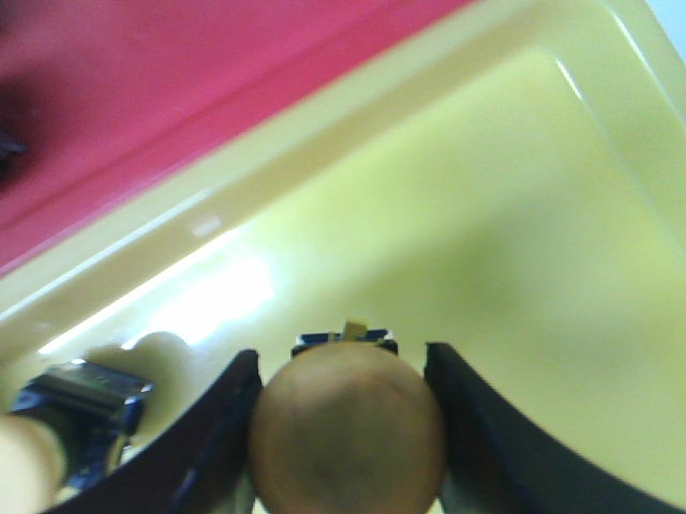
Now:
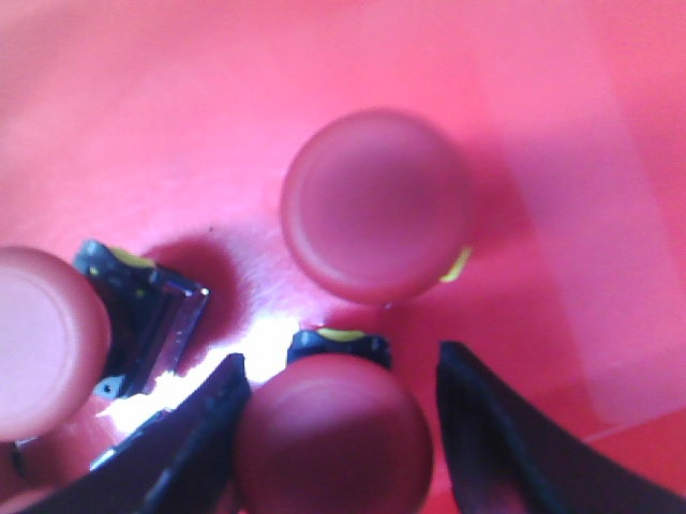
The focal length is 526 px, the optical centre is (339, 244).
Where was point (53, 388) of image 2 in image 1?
out of view
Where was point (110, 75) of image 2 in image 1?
out of view
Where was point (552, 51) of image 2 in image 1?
out of view
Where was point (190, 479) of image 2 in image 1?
on the gripper
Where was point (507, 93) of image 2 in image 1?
out of view
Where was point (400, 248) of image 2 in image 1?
out of view
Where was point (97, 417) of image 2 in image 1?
out of view
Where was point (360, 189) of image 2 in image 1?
out of view
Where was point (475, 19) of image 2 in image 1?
out of view
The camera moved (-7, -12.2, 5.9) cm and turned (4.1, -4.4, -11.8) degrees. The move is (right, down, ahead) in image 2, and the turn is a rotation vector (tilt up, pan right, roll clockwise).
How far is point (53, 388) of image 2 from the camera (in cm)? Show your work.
Same point in image 1: out of view, so can't triangulate
Depth: about 10.0 cm
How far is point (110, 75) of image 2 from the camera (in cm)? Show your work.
Same point in image 1: out of view, so can't triangulate
Depth: about 18.5 cm
